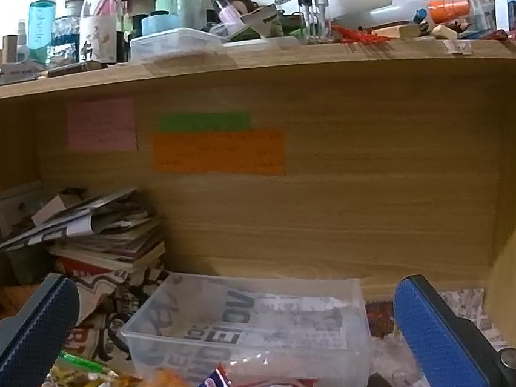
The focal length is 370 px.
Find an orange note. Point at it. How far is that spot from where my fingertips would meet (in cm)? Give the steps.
Where the fingertips would meet: pixel (240, 277), depth ~ 12.9 cm
Orange note: pixel (191, 152), depth ~ 55.8 cm
Ahead = object depth - fingertip depth = 55.8 - 12.9 = 42.9 cm
Right of the fingertips ~ -7.1 cm
Down from the fingertips ~ -6.9 cm
Total distance = sqrt(ahead**2 + right**2 + down**2) = sqrt(42.9**2 + (-7.1)**2 + (-6.9)**2) = 44.0 cm
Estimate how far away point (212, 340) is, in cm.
45.0
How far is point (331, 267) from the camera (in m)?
0.53
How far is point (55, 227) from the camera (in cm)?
46.8
